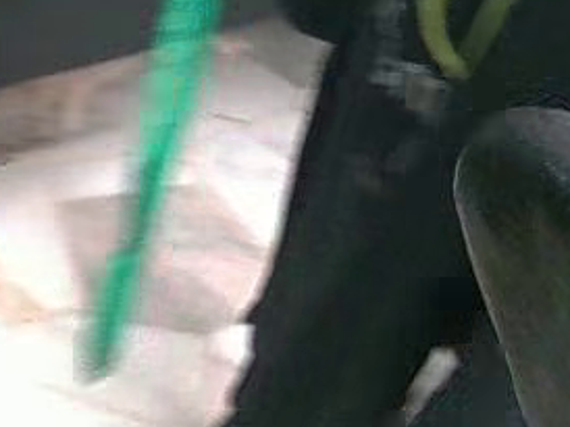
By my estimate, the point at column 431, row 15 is 461 millimeters from the camera.
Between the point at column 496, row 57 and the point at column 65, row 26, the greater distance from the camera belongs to the point at column 65, row 26.
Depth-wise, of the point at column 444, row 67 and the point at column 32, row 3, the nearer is the point at column 444, row 67.
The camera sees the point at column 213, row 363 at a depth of 993 millimeters.
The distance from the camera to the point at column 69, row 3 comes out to 909 millimeters.
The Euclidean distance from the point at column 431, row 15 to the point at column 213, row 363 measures 622 millimeters.
